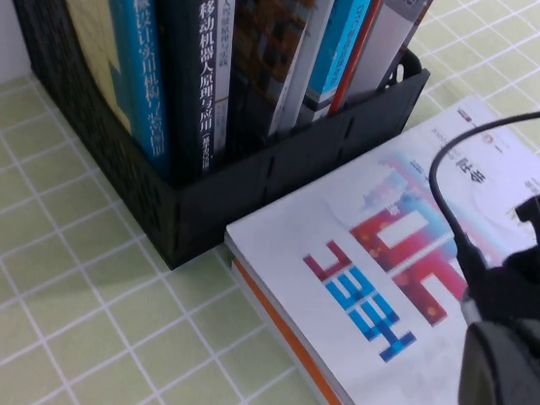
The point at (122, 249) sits 49.5 cm from the camera.
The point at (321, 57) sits 41.5 cm from the camera.
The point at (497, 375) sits 9.0 cm from the camera.
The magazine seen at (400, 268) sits 48.1 cm from the camera.
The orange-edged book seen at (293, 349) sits 45.0 cm from the camera.
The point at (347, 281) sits 46.5 cm from the camera.
